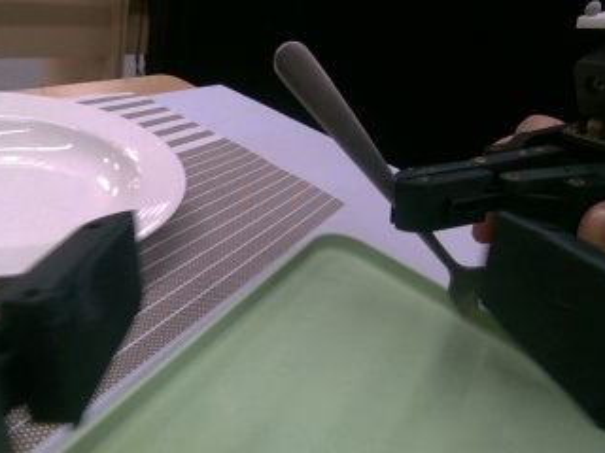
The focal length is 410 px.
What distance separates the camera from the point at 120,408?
167mm

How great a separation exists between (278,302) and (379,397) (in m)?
0.08

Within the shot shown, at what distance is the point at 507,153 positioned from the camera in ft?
0.68

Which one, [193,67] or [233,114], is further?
[193,67]

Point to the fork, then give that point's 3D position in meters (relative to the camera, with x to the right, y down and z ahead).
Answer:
(331, 108), at (0.010, -0.042, 0.145)

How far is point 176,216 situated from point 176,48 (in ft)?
4.25

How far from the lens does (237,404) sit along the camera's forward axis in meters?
0.19

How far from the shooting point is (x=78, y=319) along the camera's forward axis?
0.07m

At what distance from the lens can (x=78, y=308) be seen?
69mm

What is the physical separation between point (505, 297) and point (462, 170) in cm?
11.2

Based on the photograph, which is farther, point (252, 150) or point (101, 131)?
point (252, 150)

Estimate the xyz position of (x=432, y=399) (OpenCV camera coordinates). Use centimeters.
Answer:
(7.2, 9.7, 23.5)

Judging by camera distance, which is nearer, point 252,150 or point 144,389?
point 144,389

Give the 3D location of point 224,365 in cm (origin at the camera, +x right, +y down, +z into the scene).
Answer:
(-4.1, 7.2, 20.9)

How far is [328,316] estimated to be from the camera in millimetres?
263

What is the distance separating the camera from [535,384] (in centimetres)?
26.9

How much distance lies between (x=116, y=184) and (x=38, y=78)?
2361 millimetres

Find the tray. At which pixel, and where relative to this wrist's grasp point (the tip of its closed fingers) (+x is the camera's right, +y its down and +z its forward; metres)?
(320,376), offset (0.009, 0.080, 0.112)

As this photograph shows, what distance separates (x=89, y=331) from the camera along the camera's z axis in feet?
0.24
